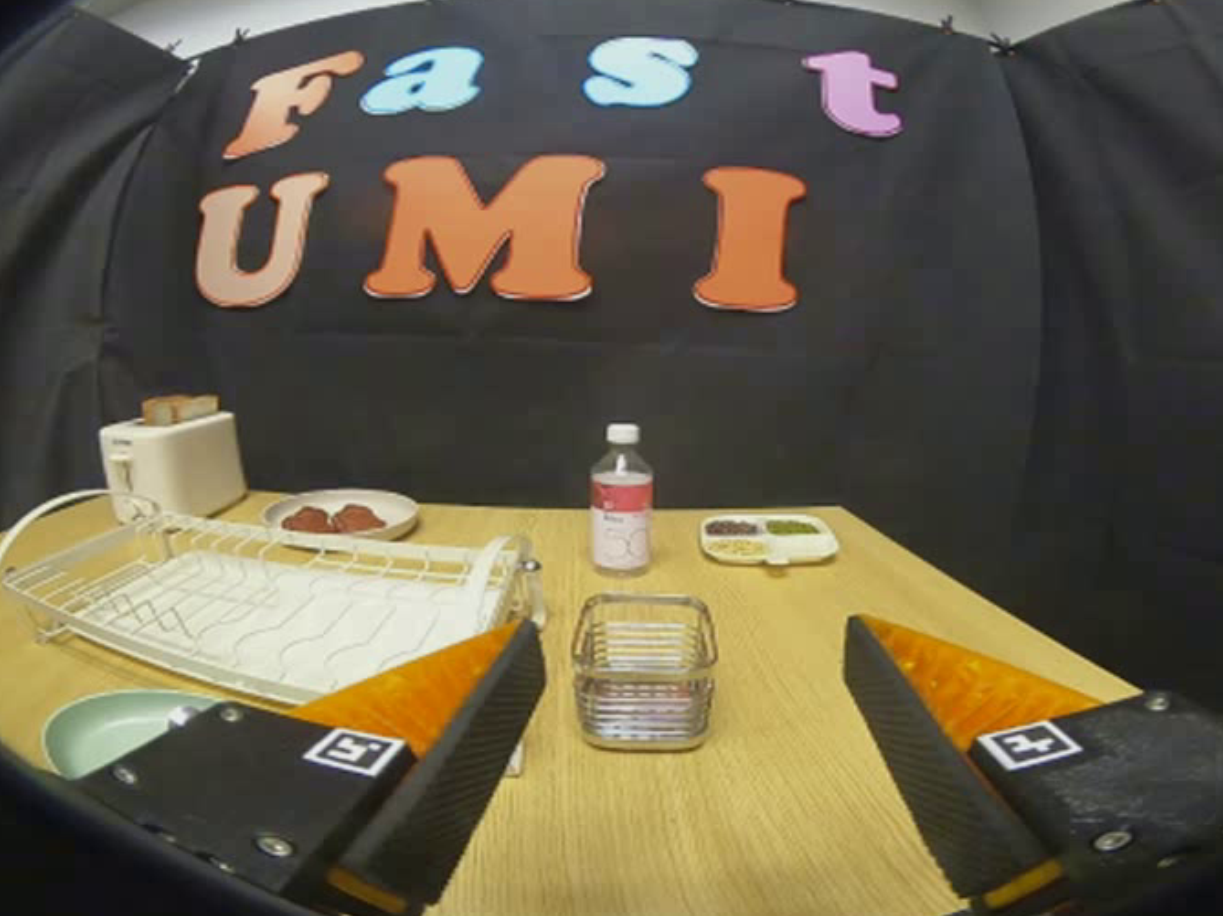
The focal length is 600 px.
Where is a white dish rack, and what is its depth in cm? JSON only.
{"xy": [267, 602], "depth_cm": 41.9}
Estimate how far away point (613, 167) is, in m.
0.81
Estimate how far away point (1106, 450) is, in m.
0.76
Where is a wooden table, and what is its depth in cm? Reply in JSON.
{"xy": [770, 821], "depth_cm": 23.9}
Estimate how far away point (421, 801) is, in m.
0.07
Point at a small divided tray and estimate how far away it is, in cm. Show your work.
Location: (770, 538)
Edges: (699, 540), (838, 540)
Size in pixels = 838 − 699 = 139 px
Actual size ≈ 16.6 cm
Distance = focal length × actual size / size in pixels = 600 × 16.6 / 139 = 71.7 cm
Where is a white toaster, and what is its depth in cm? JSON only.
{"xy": [174, 459], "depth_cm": 54.7}
